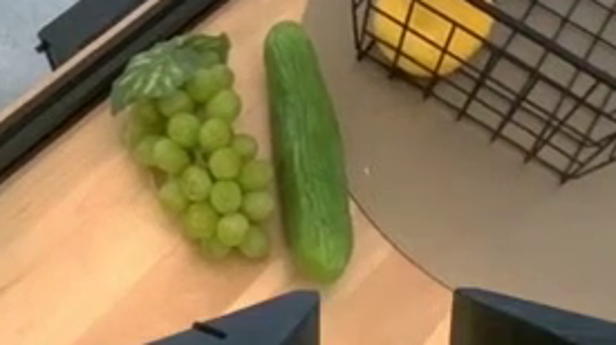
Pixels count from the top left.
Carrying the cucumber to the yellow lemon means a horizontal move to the right in the frame.
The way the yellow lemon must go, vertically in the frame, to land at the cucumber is down.
